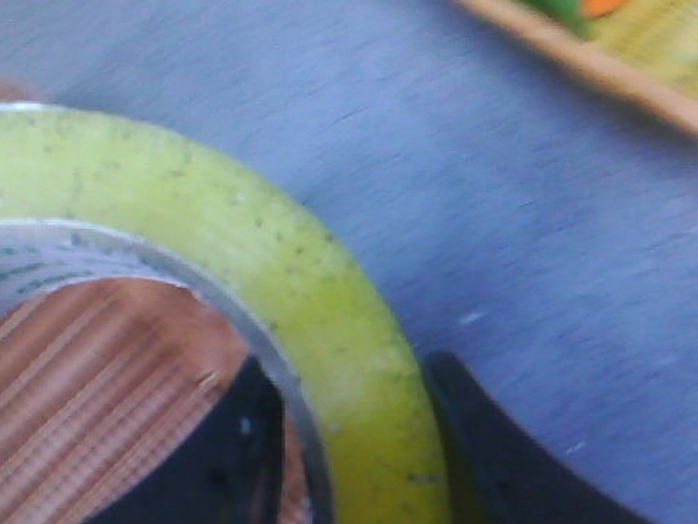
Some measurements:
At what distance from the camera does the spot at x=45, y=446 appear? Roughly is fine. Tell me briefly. 12 in, roughly.
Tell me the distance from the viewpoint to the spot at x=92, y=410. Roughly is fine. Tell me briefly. 12 in, roughly.
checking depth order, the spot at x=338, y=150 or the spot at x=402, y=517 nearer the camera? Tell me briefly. The spot at x=402, y=517, by the look of it.
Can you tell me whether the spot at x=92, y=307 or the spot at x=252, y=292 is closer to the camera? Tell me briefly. The closer one is the spot at x=252, y=292.
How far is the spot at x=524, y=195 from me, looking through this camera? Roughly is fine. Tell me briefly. 13 in from the camera.
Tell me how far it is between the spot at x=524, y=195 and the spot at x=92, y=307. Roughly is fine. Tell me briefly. approx 8 in
